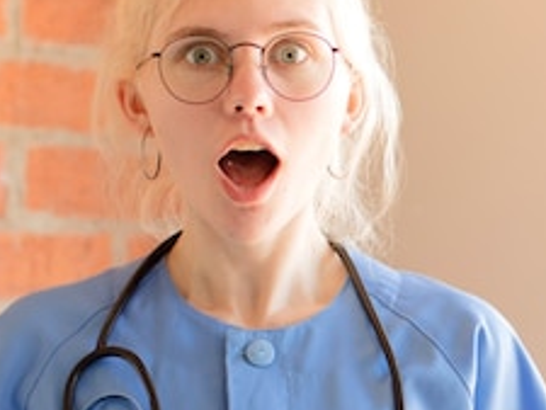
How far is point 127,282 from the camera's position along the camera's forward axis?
1.43 meters

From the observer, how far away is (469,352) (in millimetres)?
1387

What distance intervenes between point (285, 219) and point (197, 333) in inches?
4.6

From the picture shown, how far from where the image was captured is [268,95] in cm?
132

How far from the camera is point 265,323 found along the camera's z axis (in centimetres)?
139

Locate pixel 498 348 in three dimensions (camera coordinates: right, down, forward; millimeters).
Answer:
(180, 114, 1409)

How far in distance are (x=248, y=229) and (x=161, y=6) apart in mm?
191

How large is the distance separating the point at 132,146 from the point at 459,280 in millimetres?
661

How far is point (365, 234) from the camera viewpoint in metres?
1.57

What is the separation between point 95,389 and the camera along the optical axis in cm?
136

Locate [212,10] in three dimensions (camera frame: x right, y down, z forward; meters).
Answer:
(-0.04, -0.14, 1.34)

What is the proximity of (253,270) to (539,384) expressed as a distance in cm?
25

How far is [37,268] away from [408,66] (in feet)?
1.68

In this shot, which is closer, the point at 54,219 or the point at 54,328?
the point at 54,328

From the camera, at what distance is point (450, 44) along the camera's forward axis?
2113 millimetres

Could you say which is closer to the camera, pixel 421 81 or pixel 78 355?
pixel 78 355

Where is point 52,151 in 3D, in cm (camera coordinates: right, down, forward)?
(-25, -6, 209)

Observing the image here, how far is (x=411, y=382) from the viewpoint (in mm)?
1367

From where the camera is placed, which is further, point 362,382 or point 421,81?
point 421,81

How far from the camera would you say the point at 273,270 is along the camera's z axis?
1.39m

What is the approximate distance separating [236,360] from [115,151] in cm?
24
